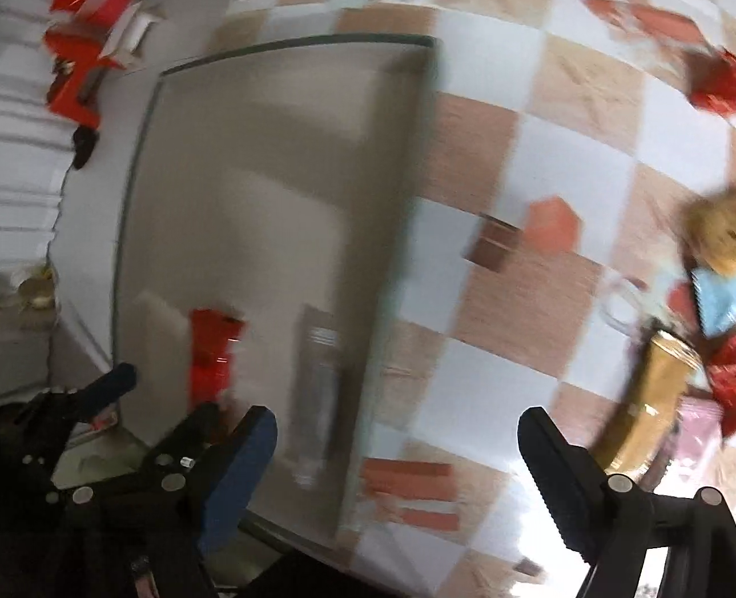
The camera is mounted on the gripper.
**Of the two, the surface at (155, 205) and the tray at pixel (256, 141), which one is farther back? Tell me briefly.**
The surface at (155, 205), by depth.

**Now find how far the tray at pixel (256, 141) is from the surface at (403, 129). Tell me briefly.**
That's roughly 95mm.

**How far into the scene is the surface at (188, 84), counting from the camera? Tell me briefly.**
That's 206mm.

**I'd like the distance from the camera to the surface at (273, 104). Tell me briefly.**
It's 197mm away.

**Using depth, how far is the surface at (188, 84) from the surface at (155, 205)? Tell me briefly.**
Straight line: 97mm.

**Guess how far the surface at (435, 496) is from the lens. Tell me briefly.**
It's roughly 184mm from the lens.

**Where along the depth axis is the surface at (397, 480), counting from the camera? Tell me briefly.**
The depth is 191mm.

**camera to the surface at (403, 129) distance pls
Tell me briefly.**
The camera is 173mm from the surface at (403, 129).

